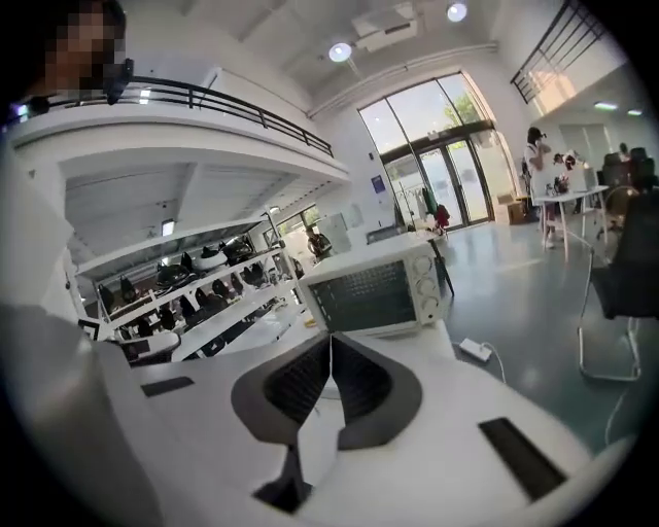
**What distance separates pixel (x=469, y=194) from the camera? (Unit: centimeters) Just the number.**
311.4

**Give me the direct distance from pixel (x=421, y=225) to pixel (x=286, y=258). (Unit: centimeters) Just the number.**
352.6

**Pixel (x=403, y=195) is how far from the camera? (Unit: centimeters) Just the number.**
380.0

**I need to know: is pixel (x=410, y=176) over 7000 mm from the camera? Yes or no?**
No

